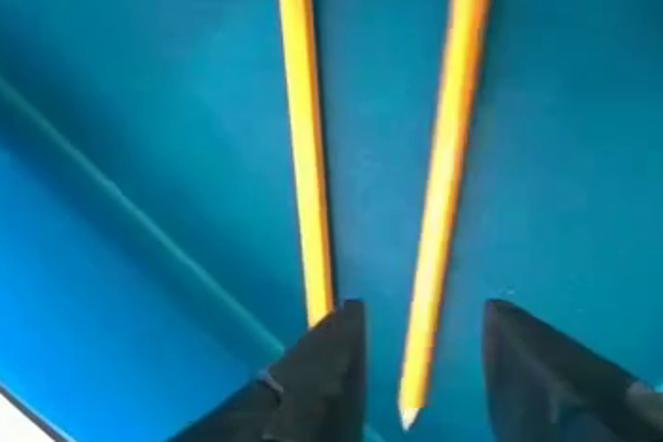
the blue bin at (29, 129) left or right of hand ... left
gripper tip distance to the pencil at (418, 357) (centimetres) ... 8
